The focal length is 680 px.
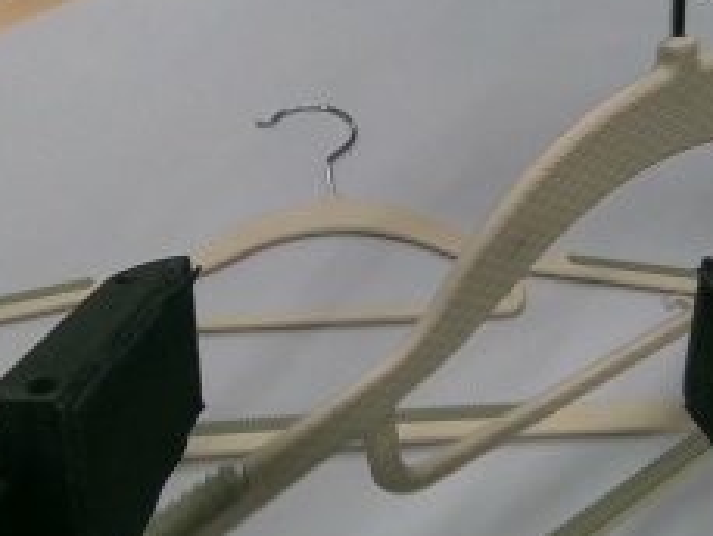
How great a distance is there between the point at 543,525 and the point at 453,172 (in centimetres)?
17.7

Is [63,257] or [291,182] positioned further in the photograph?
[291,182]

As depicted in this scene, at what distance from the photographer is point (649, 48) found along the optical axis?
0.420 m

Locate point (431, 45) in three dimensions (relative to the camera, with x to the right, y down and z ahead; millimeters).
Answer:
(47, -139, 419)

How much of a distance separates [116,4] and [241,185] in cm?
20.5

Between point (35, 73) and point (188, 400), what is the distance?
14.29 inches

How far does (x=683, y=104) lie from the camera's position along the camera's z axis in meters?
0.134

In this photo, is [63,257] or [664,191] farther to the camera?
[664,191]

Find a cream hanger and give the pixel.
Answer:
(524,232)

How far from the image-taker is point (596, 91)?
386 mm

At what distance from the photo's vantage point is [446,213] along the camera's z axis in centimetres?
31.7

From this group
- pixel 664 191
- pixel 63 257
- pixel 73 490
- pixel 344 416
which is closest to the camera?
pixel 73 490

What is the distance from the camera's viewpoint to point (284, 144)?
35.0cm

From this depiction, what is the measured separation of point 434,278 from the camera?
0.289 m

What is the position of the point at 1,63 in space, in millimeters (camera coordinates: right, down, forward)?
(-207, -119, 396)

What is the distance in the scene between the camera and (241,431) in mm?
238

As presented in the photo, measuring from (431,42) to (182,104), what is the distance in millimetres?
159

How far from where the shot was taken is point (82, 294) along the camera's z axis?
278 mm
